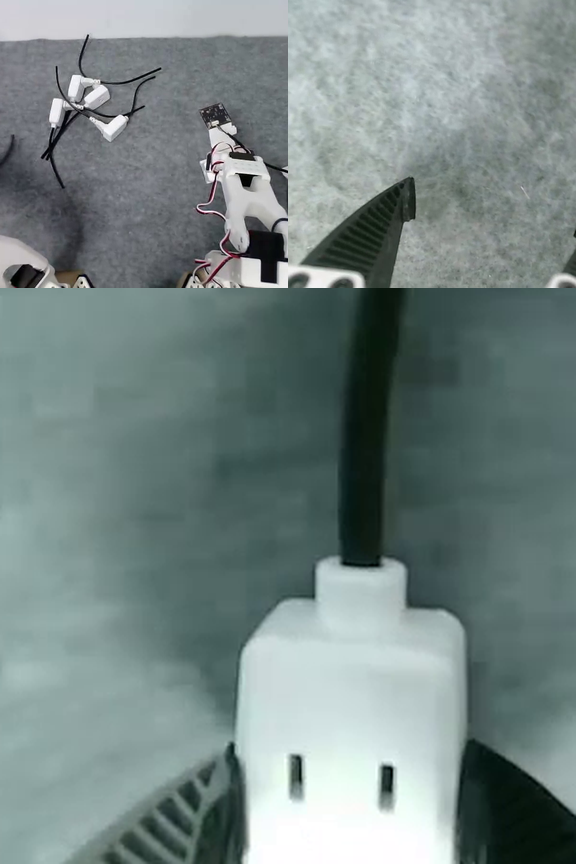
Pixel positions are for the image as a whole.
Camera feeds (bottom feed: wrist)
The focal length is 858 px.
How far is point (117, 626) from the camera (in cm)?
14.5
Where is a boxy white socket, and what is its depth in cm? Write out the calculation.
Pixel: (348, 689)
Edge pixels: (237, 756), (459, 770)
Apparent size = √((459 − 237)² + (770 − 756)²) = 222 px
Real size ≈ 3.1 cm
Depth = focal length × real size / apparent size = 858 × 3.1 / 222 = 12.0 cm
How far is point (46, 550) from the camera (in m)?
0.141
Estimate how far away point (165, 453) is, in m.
0.134
